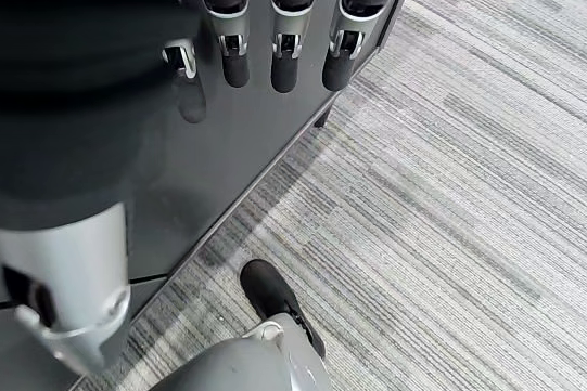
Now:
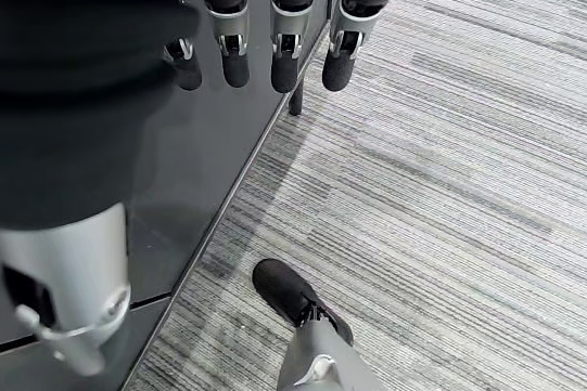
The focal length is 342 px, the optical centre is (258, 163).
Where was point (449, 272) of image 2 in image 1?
[432, 314]
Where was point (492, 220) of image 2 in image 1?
[485, 274]
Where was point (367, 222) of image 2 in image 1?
[363, 247]
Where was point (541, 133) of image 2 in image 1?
[553, 202]
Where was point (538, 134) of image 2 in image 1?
[550, 202]
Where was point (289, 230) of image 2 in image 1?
[286, 236]
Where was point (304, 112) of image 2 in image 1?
[327, 125]
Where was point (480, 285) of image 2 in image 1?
[458, 334]
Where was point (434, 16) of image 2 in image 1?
[476, 62]
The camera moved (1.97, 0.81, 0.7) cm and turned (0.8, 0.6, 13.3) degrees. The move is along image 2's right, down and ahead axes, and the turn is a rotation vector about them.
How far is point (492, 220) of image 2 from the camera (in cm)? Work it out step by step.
Same point in image 1: (485, 274)
Lens distortion: small
With the camera's turn undone = (485, 274) rotated by (-0.8, -0.6, -13.3) degrees = (501, 224)
Shift in x = 501 - 492 = 9 px, too small to triangulate
Estimated depth: about 56.9 cm
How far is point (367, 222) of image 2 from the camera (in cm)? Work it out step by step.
Same point in image 1: (363, 247)
Lens distortion: small
With the camera's turn undone = (363, 247) rotated by (-0.8, -0.6, -13.3) degrees = (376, 226)
Shift in x = 376 - 367 = 9 px, too small to triangulate
Estimated depth: about 59.3 cm
